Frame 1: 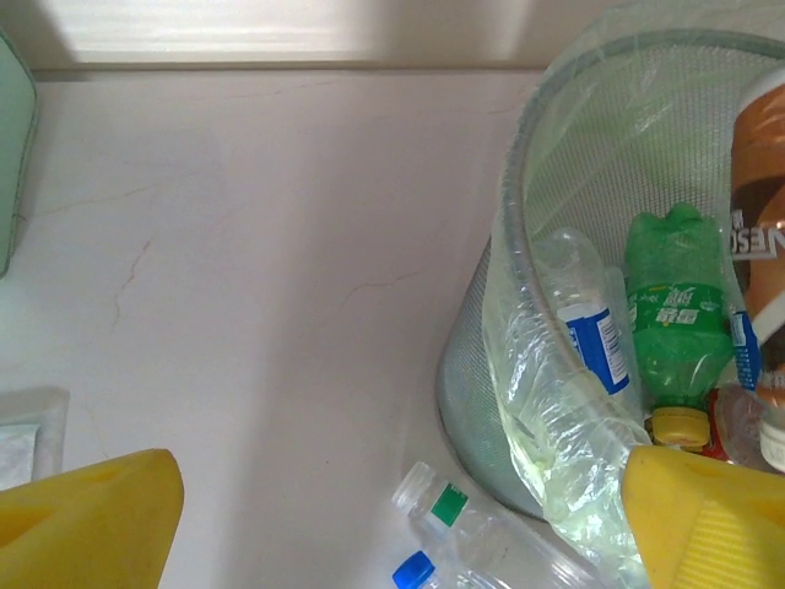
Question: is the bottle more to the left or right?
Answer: right

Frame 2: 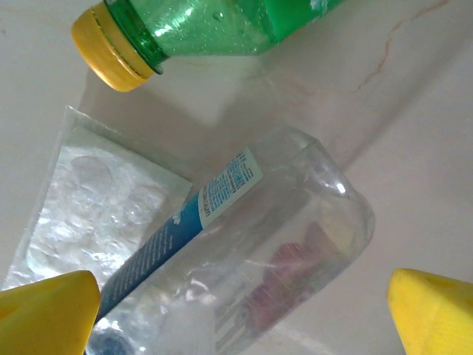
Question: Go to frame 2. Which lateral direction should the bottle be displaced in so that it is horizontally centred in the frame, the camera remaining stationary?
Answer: right

